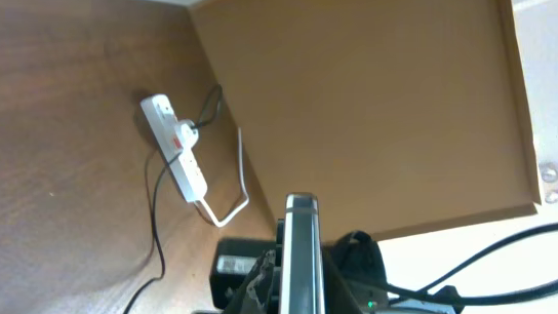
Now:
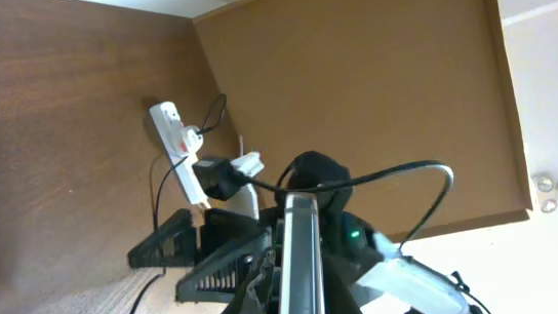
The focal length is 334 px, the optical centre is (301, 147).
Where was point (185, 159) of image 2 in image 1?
[179, 155]
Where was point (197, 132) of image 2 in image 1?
[192, 127]
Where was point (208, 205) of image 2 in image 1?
[205, 203]
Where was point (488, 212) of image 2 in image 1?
[495, 207]
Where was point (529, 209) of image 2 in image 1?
[537, 203]
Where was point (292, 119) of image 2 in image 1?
[293, 111]
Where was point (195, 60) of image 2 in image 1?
[190, 49]
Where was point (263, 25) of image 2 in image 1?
[261, 12]
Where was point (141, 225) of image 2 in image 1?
[133, 227]
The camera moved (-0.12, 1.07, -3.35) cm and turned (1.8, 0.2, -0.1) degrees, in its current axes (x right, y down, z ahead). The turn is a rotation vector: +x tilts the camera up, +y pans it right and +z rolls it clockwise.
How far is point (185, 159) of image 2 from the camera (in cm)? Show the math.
Same point in image 1: (179, 155)
Lens distortion: small
With the camera's turn undone = (179, 155) rotated by (-1.8, -0.2, 0.1) degrees = (178, 165)
Disparity in x = 178 - 185 = -7 px, too small to triangulate
Depth ~ 63.4 cm
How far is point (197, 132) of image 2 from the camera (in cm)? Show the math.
Same point in image 1: (192, 127)
Lens distortion: small
With the camera's turn undone = (192, 127) rotated by (-1.8, -0.2, 0.1) degrees = (191, 137)
Disparity in x = 191 - 197 = -6 px, too small to triangulate
Depth ~ 63.6 cm
